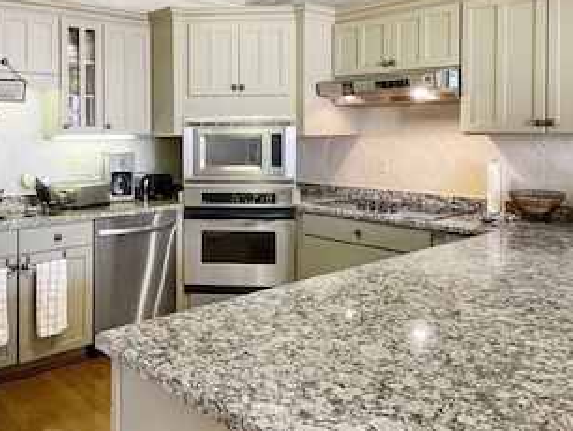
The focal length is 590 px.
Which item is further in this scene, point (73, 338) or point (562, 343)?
point (73, 338)

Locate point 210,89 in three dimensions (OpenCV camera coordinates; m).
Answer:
(-0.54, -0.88, 4.00)

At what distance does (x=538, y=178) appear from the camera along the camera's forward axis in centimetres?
347

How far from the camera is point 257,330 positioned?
1295 millimetres

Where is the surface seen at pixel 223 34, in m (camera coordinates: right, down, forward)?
(-0.44, -1.25, 3.98)

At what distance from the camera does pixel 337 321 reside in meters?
1.39

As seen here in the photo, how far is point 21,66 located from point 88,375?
1.92m

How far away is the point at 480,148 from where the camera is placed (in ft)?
12.1

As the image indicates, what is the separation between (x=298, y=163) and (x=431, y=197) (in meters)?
1.21

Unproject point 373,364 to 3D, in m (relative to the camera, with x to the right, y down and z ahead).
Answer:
(0.16, 0.27, 1.13)

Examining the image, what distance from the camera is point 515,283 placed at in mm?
1812

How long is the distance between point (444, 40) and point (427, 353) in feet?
8.82

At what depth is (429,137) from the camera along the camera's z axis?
12.8 ft

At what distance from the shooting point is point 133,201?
164 inches

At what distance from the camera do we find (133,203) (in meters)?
4.08

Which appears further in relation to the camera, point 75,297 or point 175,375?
point 75,297

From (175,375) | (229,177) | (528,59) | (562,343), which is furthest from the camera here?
(229,177)

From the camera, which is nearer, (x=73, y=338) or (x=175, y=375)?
(x=175, y=375)

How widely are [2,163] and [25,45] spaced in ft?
2.50

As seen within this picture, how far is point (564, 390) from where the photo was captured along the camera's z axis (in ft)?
3.35

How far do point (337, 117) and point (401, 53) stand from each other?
70 cm

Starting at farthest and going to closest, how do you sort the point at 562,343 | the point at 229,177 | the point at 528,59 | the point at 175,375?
1. the point at 229,177
2. the point at 528,59
3. the point at 562,343
4. the point at 175,375

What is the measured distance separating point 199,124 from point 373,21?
1336mm
